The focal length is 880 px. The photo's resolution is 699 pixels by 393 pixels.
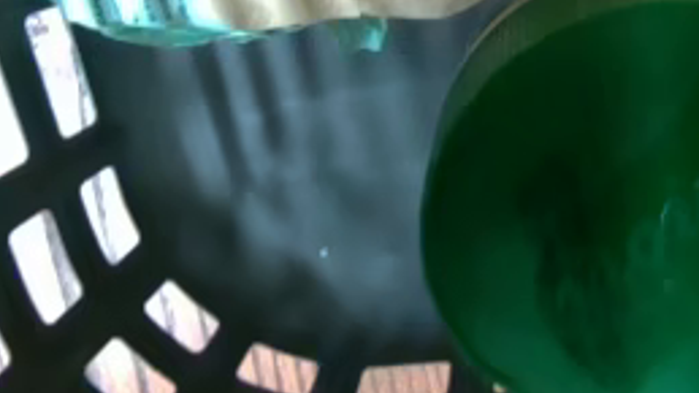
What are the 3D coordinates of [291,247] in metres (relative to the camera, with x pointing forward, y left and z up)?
(0.219, 0.013, -0.012)

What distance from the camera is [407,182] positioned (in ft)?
0.68

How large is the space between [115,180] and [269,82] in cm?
4.0

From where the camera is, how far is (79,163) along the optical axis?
0.19m

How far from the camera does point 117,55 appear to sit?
19.8 centimetres

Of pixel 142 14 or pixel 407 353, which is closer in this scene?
pixel 142 14

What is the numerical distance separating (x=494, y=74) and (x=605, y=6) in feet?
0.05

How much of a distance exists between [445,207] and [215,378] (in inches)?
3.83

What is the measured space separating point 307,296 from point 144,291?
1.53 inches

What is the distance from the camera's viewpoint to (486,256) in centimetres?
11.9

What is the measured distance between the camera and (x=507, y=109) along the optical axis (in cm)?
11.2

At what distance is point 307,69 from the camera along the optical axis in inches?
8.02

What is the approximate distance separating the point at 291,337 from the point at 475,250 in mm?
104

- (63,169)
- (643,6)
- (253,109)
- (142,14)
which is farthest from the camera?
(253,109)

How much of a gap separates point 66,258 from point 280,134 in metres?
0.05

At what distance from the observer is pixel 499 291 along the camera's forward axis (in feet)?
0.39

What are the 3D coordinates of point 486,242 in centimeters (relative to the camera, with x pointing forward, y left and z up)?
(11.8, -1.9, -0.6)

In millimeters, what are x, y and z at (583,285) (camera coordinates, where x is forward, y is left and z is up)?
(117, -32, -12)

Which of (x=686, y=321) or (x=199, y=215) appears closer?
(x=686, y=321)

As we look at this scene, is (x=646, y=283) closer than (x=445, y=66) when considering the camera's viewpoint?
Yes

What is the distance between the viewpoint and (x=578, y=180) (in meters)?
0.11

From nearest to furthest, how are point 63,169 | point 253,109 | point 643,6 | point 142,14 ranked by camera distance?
1. point 643,6
2. point 142,14
3. point 63,169
4. point 253,109

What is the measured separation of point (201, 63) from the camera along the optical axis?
8.14 inches
